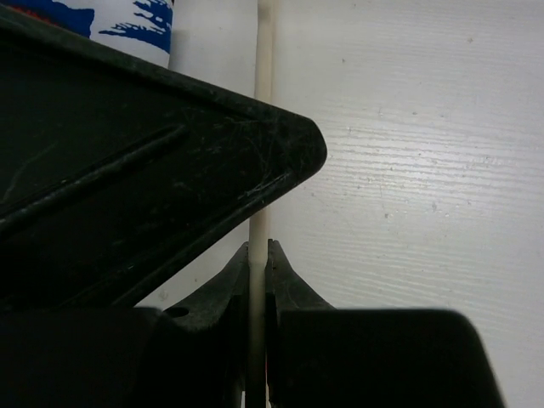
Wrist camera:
[request] Camera distance of point <179, 203> (centimetres)? Roughly is fine.
[reply] 7
[request] Of point <50, 185> and point <329, 26>, which one is farther from the camera?
[reply] point <329, 26>
[request] Give the 3D distance separating point <8, 105> and point <128, 145>. (Unit: centimetres) Roughly is fine.
[reply] 2
[request] Depth to point <458, 274>, please. (Unit: centimetres) Roughly is fine.
[reply] 21
[request] What's the depth to point <385, 13> (centimetres)? Roughly is fine.
[reply] 24
[request] How much distance separates the camera from point <128, 145> (centimetres)? Roughly is fine.
[reply] 7
